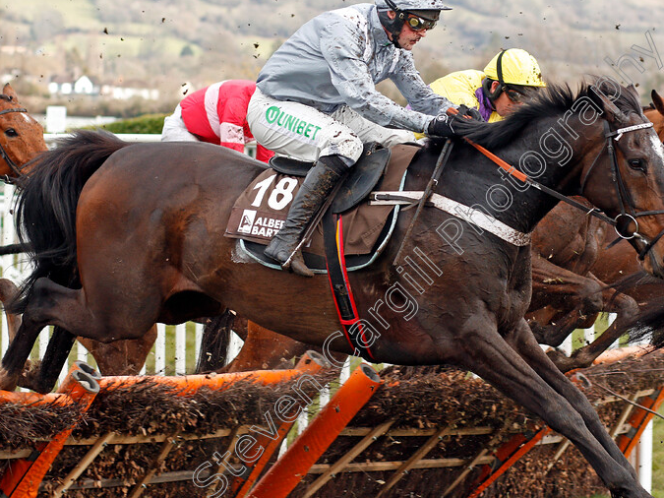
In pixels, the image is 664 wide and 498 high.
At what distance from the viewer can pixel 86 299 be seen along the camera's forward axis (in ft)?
27.8

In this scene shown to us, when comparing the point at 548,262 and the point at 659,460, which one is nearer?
the point at 548,262

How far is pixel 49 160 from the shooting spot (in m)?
9.08

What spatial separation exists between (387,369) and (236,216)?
213cm

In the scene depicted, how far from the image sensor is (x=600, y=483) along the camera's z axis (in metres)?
11.8

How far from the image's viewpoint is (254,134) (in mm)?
8525

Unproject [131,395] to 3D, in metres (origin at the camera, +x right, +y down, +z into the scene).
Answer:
(-0.78, 0.57, 7.27)

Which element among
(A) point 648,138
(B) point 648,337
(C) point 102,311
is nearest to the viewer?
(A) point 648,138

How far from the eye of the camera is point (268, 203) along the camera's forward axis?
7.87 meters

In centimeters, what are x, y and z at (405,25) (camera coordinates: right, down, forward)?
(31, -95, 793)

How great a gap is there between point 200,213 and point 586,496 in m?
4.30

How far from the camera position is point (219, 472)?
8250 millimetres

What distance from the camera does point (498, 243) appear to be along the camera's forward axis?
7303 mm

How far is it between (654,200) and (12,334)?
596cm

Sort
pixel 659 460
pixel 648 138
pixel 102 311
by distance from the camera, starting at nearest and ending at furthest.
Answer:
pixel 648 138 → pixel 102 311 → pixel 659 460

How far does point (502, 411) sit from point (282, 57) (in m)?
2.19

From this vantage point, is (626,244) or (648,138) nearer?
(648,138)

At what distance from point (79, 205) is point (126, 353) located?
8.68 feet

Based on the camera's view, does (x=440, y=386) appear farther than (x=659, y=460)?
No

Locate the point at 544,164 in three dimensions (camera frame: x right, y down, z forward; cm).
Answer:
(83, -33, 736)

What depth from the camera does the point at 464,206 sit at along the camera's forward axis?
7370mm

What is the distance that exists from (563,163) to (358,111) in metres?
0.99

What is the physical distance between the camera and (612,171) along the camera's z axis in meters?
7.00
